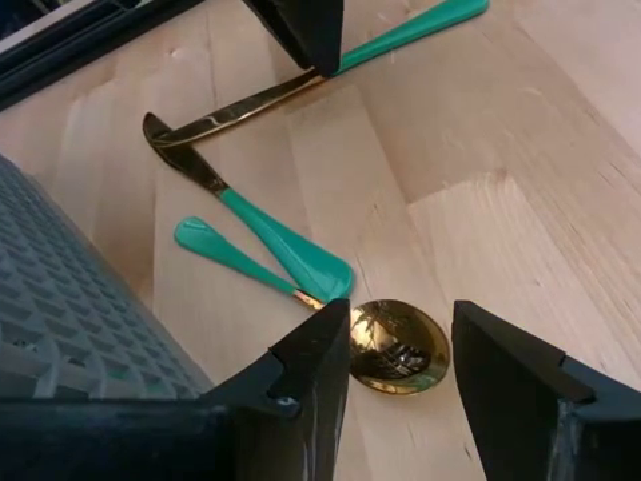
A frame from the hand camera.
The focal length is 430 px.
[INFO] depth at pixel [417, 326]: 0.151 m.
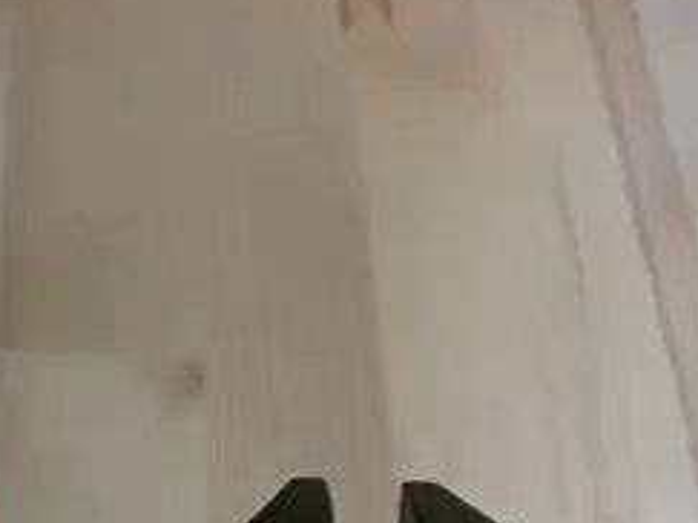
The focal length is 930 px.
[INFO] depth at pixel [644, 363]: 0.268 m.
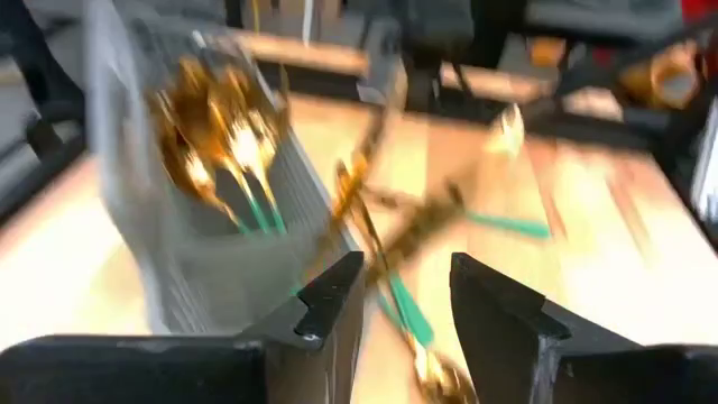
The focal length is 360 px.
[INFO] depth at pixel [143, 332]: 0.276 m.
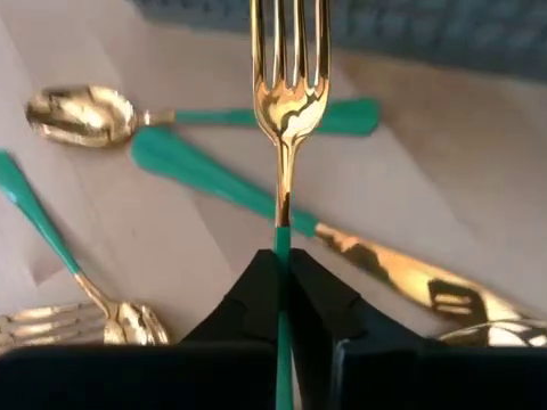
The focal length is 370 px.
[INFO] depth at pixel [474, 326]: 0.145 m.
